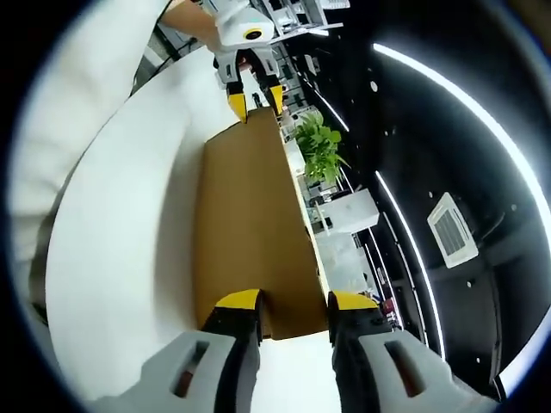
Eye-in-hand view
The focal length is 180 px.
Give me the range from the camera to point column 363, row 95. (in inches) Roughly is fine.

120 inches

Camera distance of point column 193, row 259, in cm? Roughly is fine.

16 centimetres

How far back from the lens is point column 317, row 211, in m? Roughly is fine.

4.12 metres

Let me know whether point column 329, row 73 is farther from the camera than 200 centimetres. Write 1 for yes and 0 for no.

1

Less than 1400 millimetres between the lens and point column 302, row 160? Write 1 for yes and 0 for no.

1

